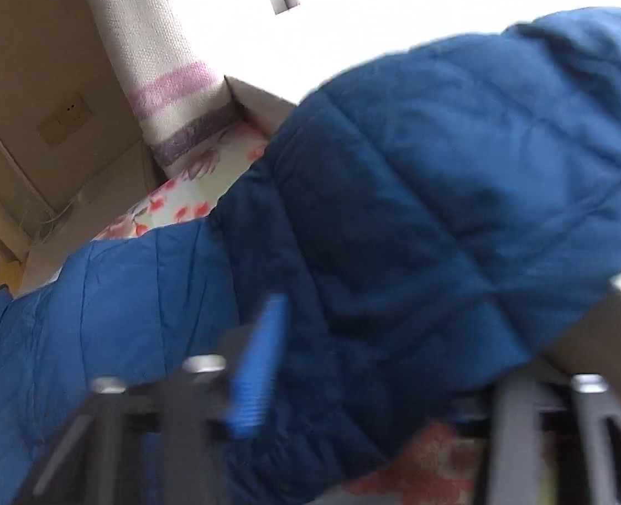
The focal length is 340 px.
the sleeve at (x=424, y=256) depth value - 0.085 m
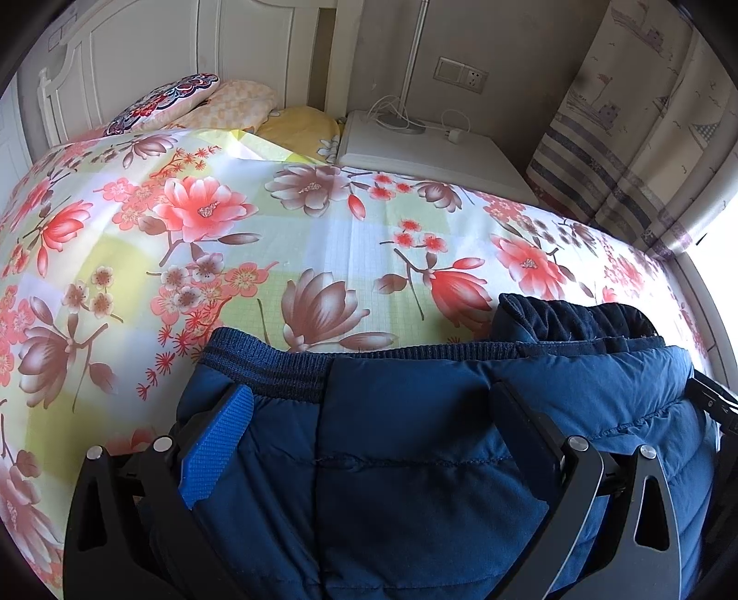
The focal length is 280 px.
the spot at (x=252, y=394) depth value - 0.110 m
